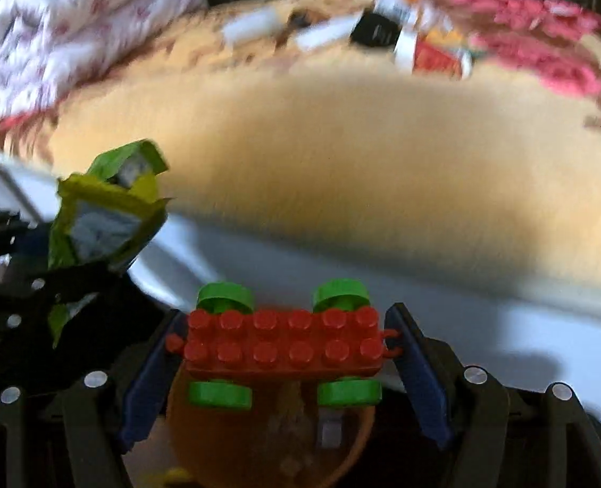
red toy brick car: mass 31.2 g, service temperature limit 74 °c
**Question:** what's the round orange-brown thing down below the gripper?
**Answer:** a round bin or bucket

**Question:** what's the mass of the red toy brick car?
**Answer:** the red toy brick car has a mass of 31.2 g.

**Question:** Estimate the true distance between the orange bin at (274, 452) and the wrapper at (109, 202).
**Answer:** My estimate is 0.509 meters.

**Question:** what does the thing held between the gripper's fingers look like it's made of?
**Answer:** it looks like it's made of plastic.

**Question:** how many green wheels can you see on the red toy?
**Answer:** you can see four green wheels.

